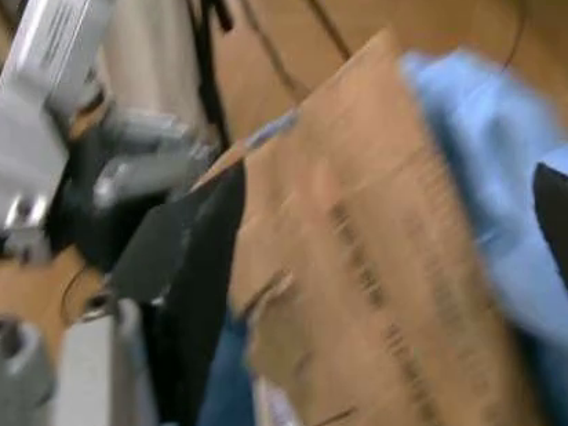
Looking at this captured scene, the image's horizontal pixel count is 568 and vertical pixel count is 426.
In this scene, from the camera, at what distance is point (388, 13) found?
1.63 m

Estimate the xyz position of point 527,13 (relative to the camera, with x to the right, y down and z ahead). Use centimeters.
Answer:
(83.4, -51.5, 139.4)

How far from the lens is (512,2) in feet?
4.73

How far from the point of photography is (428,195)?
0.583ft

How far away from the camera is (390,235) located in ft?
0.60

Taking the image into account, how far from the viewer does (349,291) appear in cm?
18.9

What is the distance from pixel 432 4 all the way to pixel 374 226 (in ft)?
5.23

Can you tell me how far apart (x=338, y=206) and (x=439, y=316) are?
5.4 centimetres

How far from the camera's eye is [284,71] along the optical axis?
166.6cm

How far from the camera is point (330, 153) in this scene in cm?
19.2

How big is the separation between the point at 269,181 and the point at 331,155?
0.098 feet

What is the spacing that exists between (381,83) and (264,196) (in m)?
0.06

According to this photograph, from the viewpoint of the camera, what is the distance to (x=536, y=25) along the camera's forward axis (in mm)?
1352

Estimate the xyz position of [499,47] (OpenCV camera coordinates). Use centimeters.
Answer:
(71.2, -41.0, 136.0)

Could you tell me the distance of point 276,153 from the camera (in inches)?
8.00

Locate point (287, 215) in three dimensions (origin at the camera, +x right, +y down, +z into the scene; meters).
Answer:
(0.002, 0.001, 0.197)
